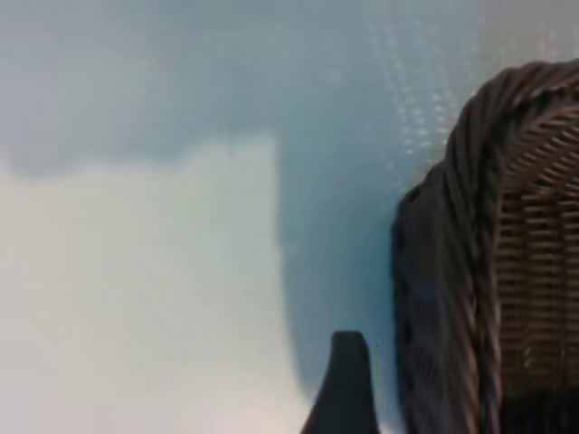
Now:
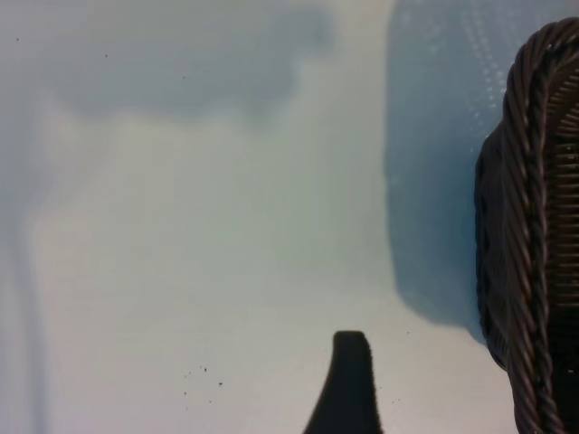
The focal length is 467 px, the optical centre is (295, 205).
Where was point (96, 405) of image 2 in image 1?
out of view
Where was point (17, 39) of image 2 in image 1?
out of view
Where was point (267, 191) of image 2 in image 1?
[137, 249]
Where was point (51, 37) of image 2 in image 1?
out of view
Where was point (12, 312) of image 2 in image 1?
out of view
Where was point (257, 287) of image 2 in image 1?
[119, 391]
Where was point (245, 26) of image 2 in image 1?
out of view
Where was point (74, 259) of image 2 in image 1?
out of view
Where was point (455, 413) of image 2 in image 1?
out of view
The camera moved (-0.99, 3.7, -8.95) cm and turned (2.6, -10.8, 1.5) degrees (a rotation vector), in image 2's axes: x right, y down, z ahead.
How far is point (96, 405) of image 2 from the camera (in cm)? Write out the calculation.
Same point in image 1: out of view, so can't triangulate
Depth by eye ~ 29.3 cm
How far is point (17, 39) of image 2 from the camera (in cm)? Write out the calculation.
Same point in image 1: out of view, so can't triangulate
Depth by eye ~ 28.5 cm
